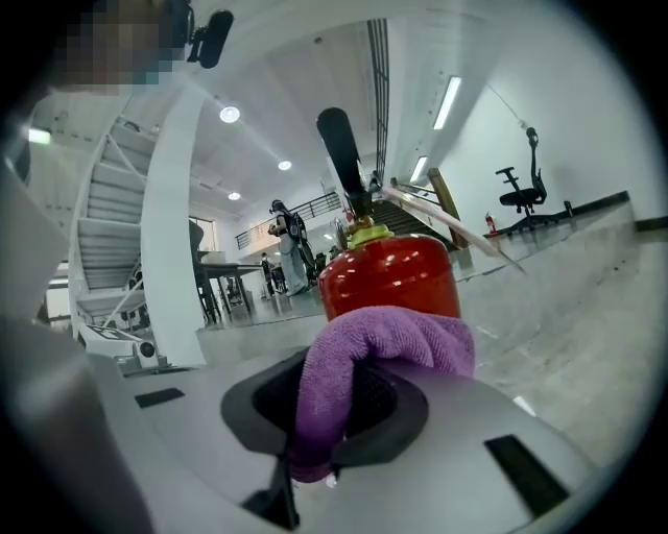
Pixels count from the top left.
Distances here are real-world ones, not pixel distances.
As the crow flies, the spot at pixel (x=451, y=158) to the spot at pixel (x=300, y=137) is 5.4m.
Of the spot at pixel (x=451, y=158) and the spot at pixel (x=243, y=146), the camera is closer to the spot at pixel (x=451, y=158).
The photo places the spot at pixel (x=240, y=137) at a depth of 4.2m.
Between the spot at pixel (x=431, y=141) and the spot at pixel (x=259, y=180), the one closer to the camera is the spot at pixel (x=431, y=141).
The estimated depth of the spot at pixel (x=251, y=353) from the camera is 0.5m.
The straight-line distance between the spot at pixel (x=431, y=141) and the spot at pixel (x=240, y=137) is 6.1m.
Measured in 3D, the distance from the spot at pixel (x=259, y=180) to the spot at pixel (x=251, y=353) is 8.2m.
The distance from the camera to the spot at pixel (x=300, y=137) is 5.1m.
